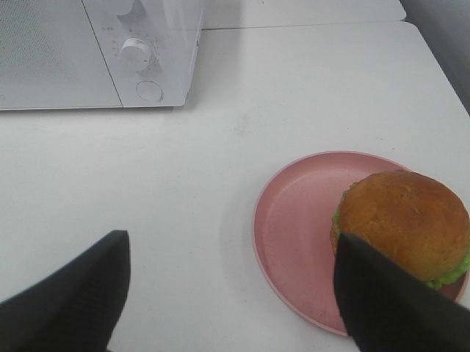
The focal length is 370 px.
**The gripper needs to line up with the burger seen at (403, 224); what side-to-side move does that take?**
Right 128mm.

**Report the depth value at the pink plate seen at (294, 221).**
399mm.

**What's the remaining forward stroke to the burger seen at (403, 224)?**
138mm.

